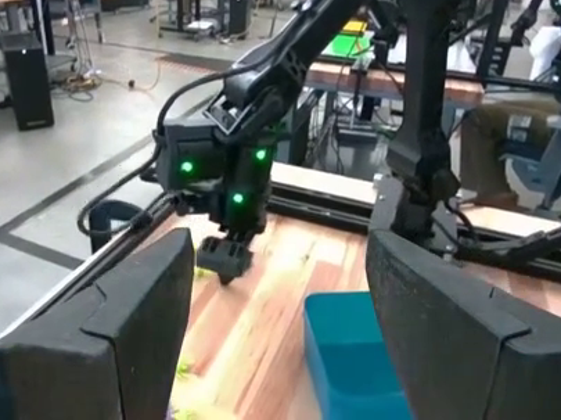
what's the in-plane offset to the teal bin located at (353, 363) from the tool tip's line right 10.7 centimeters; down 29.9 centimeters
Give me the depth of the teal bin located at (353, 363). 47.9 centimeters
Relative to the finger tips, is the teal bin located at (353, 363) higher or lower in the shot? lower
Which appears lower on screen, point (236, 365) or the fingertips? point (236, 365)
